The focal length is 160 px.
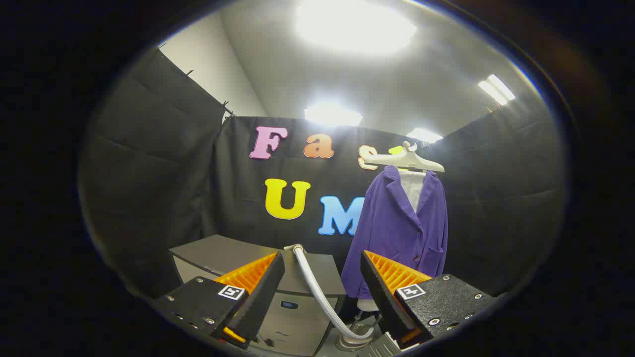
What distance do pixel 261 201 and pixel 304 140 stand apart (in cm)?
61.9

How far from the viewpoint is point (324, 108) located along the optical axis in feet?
9.142

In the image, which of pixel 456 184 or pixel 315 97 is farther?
pixel 315 97

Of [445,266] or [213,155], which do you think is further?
[213,155]

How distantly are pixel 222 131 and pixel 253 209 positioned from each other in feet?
2.412

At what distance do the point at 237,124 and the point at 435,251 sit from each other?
5.013ft

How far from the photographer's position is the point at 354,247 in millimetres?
547

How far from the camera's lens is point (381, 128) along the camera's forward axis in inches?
130.52

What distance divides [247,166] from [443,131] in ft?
12.995

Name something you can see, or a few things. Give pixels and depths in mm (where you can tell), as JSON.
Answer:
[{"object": "pale ribbed hose", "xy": [317, 290], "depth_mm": 294}, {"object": "black cloth wall", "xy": [163, 198]}, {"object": "purple jacket", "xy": [397, 233], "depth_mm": 518}, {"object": "white shirt", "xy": [412, 186], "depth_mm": 570}, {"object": "pale hanger", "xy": [404, 159]}]

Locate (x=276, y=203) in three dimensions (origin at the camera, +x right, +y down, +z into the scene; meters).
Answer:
(-0.312, 0.146, 1.086)

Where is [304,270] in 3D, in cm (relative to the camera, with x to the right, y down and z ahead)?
(-4.3, 25.0, 35.7)

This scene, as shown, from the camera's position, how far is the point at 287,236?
1.044 metres

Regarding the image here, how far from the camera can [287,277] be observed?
367 mm

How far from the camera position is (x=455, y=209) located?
80.1cm

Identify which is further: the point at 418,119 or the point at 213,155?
the point at 418,119

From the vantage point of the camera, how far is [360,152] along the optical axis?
48.35 inches

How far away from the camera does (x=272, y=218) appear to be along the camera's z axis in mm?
1058
